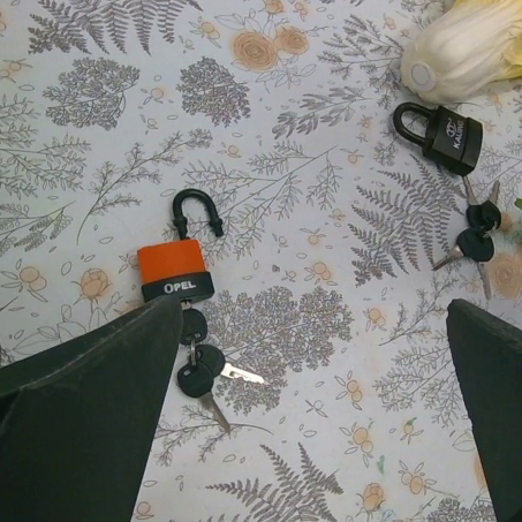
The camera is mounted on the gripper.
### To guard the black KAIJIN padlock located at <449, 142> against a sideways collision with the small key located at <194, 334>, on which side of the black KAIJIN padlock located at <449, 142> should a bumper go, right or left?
left

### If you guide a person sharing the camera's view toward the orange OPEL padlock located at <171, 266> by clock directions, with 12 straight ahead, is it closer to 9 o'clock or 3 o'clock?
9 o'clock

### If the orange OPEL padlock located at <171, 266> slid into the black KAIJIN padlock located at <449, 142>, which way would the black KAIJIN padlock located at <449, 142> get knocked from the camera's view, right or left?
right

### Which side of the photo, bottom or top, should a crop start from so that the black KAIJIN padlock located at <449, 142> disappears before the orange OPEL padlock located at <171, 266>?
top

